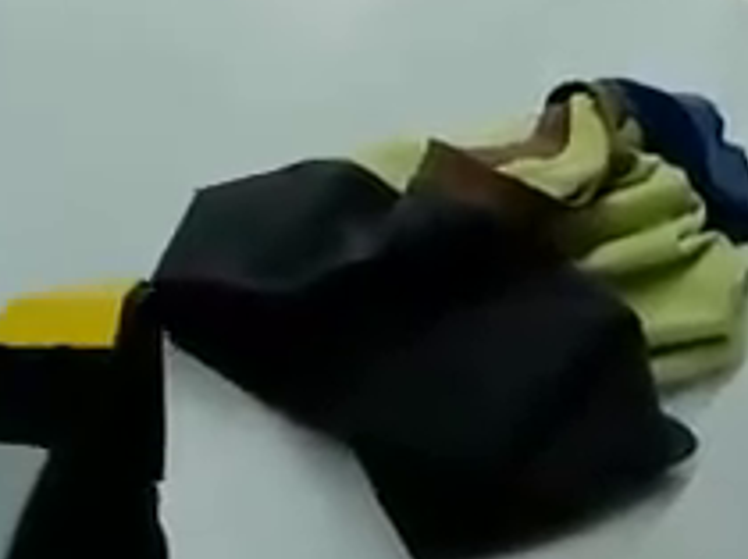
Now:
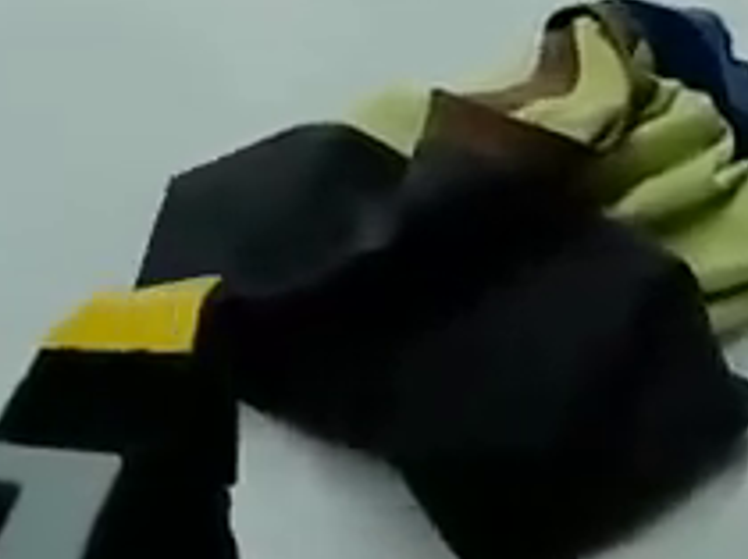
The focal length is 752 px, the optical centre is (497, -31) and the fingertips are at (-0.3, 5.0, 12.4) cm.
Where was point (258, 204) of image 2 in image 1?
[273, 219]
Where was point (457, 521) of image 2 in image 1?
[411, 525]
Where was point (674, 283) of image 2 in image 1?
[623, 333]
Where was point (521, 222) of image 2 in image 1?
[494, 260]
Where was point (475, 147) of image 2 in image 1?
[463, 192]
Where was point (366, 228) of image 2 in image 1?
[354, 245]
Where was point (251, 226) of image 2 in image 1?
[266, 236]
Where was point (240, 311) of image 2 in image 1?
[245, 305]
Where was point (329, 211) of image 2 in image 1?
[327, 229]
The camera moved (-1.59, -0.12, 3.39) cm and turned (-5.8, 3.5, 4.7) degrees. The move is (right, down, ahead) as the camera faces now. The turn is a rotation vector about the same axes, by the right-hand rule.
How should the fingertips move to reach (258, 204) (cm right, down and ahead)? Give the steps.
Same point in image 1: (273, 219)
Lens distortion: too large to triangulate
Estimated depth ≈ 19.9 cm
Right of the camera ≈ -6.8 cm
Down from the camera ≈ 6.7 cm
Offset = (right, down, depth) − fingertips = (-6.8, 6.7, 19.9) − (-0.3, 5.0, 12.4) = (-6.5, 1.7, 7.5) cm
Between the fingers? no
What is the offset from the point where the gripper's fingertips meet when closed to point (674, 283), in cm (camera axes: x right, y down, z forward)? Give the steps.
Same point in image 1: (623, 333)
Lens distortion: noticeable, but triangulation still works here
Without the rotation = (623, 333) rotated by (5.8, -3.5, -4.7) degrees = (597, 231)
Parallax in x = 597 − 674 = -77 px
Pixels from centre = 597 − 497 = 100 px
Depth = (focal length × move right − pixels from centre × move ahead) ÷ parallax = (752 × (-1.59) − 100 × 3.39) ÷ (-77) = (-1195.68 − 339) ÷ (-77) = -1534.68 ÷ (-77) = 19.9 cm
Right of the camera ≈ 5.2 cm
Down from the camera ≈ 9.1 cm
Offset = (right, down, depth) − fingertips = (5.2, 9.1, 19.9) − (-0.3, 5.0, 12.4) = (5.5, 4.1, 7.5) cm
Between the fingers? no
